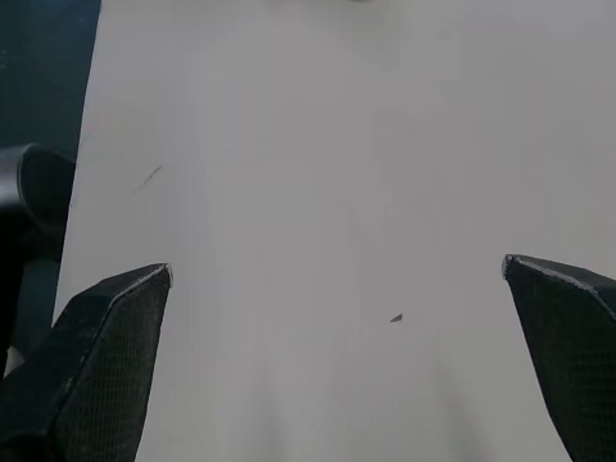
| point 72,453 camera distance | 6.0 centimeters |
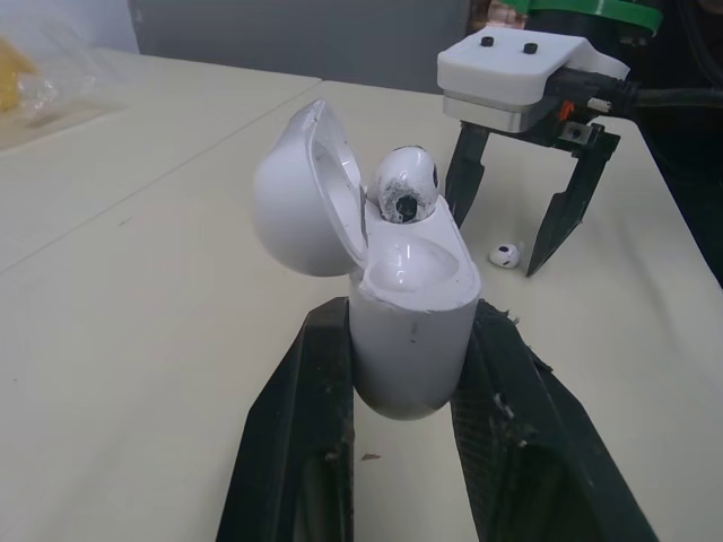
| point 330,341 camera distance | 7.0 centimeters |
